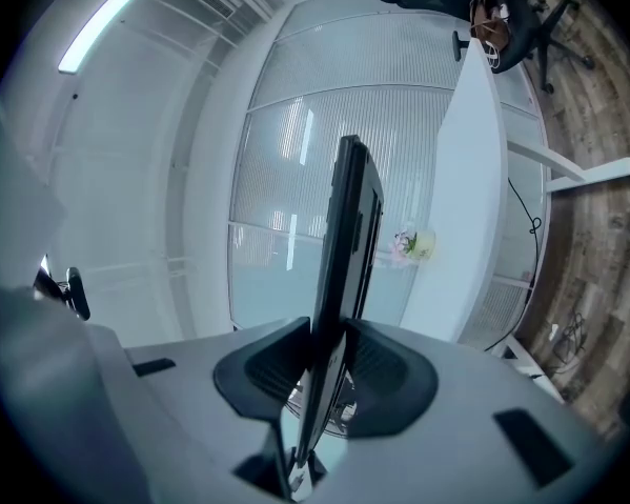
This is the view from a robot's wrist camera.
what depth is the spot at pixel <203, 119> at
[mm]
Approx. 1426 mm.
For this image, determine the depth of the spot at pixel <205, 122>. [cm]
Approx. 140.9 cm.
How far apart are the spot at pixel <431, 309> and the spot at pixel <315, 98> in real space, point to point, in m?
Approx. 1.395 m.
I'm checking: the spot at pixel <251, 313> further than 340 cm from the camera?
No.
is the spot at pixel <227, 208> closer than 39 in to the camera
No.
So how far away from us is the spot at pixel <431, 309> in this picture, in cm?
Approx. 40.6 cm.
